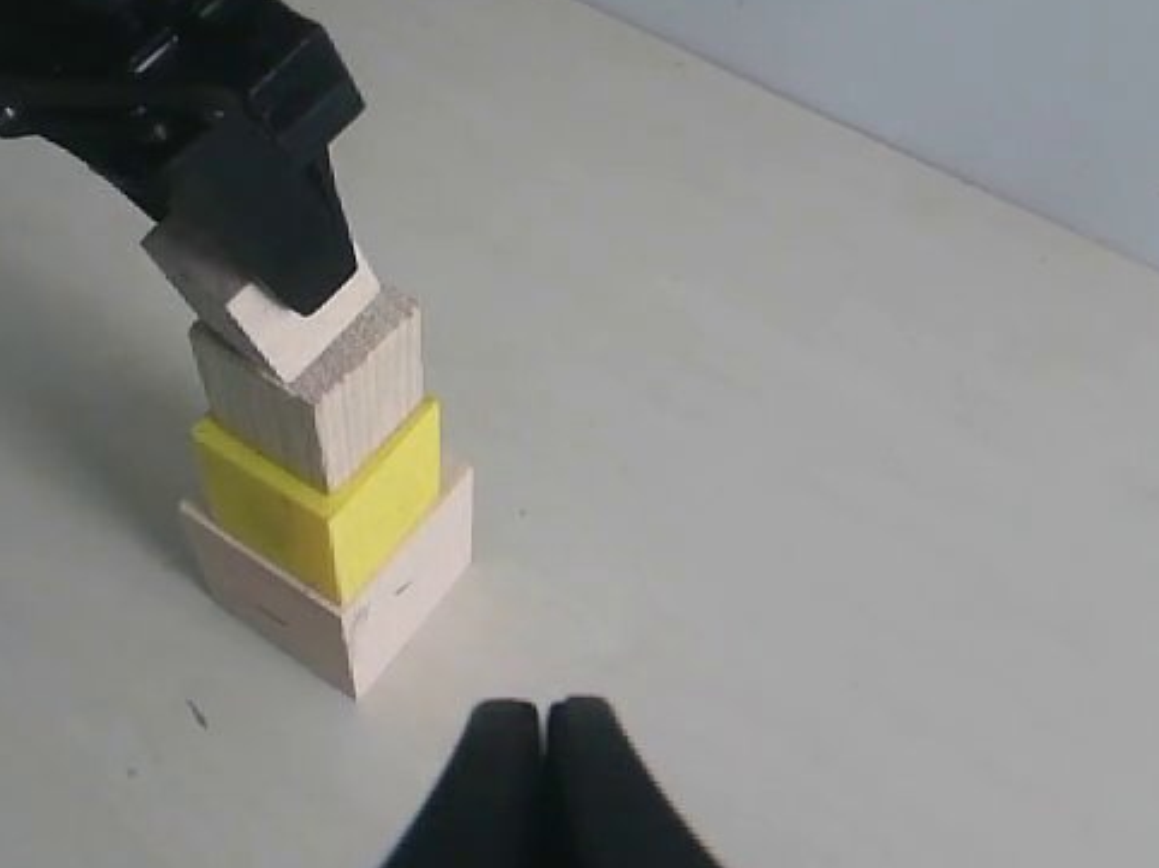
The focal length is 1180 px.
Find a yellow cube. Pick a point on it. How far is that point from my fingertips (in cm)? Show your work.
Where the fingertips would meet: at (543, 790), depth ≈ 12.0 cm
Yellow cube: at (330, 539), depth ≈ 38.5 cm
Forward = object depth - fingertip depth = 38.5 - 12.0 = 26.5 cm
Right of the fingertips ≈ -6.6 cm
Down from the fingertips ≈ -0.7 cm
Distance = √(forward² + right² + down²) = √(26.5² + (-6.6)² + (-0.7)²) = 27.3 cm
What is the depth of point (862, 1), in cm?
63.8
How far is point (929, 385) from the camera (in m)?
0.598
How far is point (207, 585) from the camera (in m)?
0.500
